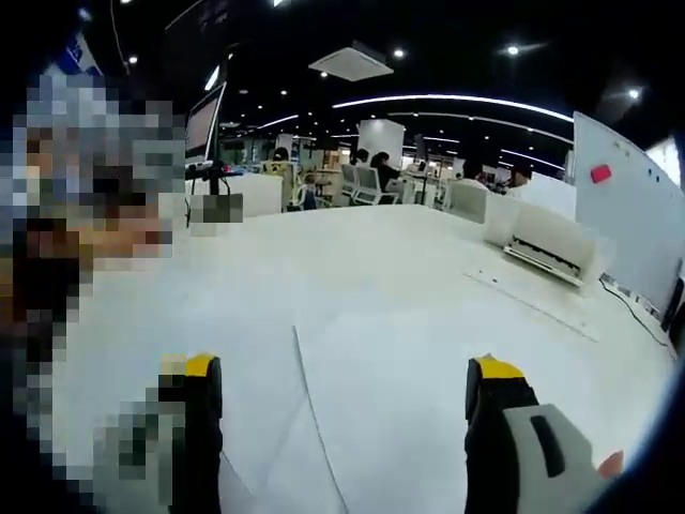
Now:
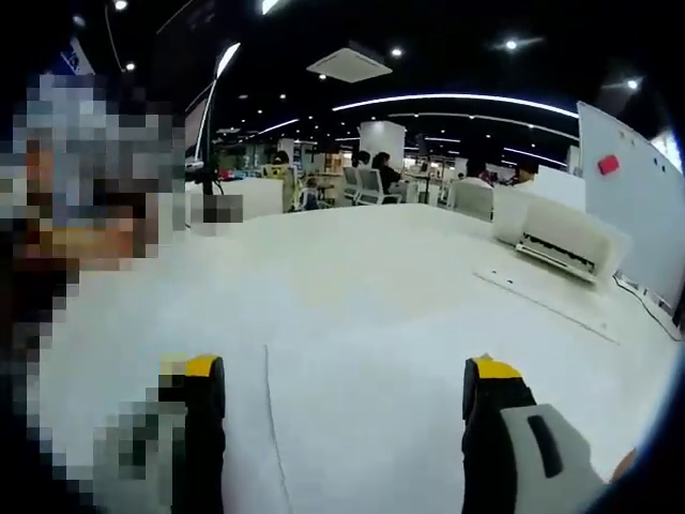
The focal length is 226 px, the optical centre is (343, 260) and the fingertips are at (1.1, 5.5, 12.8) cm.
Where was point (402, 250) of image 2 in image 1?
[399, 250]
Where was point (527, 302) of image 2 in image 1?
[513, 302]
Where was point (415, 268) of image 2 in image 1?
[411, 266]
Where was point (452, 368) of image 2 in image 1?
[446, 367]
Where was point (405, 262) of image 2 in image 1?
[401, 261]
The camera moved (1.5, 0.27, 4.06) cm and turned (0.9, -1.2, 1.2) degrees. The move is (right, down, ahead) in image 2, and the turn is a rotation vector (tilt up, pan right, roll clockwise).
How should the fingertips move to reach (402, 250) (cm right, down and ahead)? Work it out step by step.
Match in image 1: (399, 250)
Lens distortion: small
Corrected for the turn = (399, 250) rotated by (-0.9, 1.2, -1.2) degrees = (404, 252)
Shift in x = 404 - 402 = 2 px, too small to triangulate
Estimated depth ≈ 35.7 cm
Right of the camera ≈ 9.6 cm
Down from the camera ≈ -1.7 cm
Offset = (right, down, depth) - fingertips = (9.6, -1.7, 35.7) - (1.1, 5.5, 12.8) = (8.5, -7.2, 22.9) cm
Is that point where the fingertips would close? no
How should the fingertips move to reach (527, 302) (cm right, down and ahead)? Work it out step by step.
Match in image 1: (513, 302)
Lens distortion: too large to triangulate
Estimated depth ≈ 21.5 cm
Right of the camera ≈ 23.6 cm
Down from the camera ≈ 5.4 cm
Offset = (right, down, depth) - fingertips = (23.6, 5.4, 21.5) - (1.1, 5.5, 12.8) = (22.5, -0.1, 8.7) cm
Is that point where the fingertips would close? no
